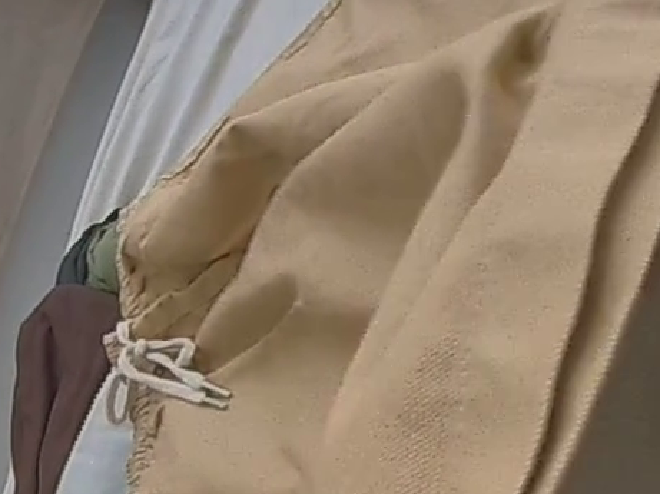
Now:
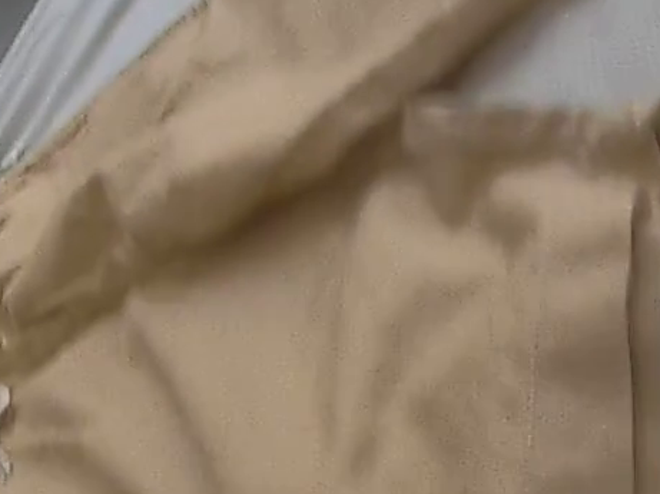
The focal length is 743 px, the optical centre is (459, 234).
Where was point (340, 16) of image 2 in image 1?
out of view
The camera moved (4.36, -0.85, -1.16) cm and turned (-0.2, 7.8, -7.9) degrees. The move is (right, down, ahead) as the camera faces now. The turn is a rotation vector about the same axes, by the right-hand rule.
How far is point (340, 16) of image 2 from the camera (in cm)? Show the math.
In image 1: out of view, so can't triangulate
Depth ≈ 31.3 cm
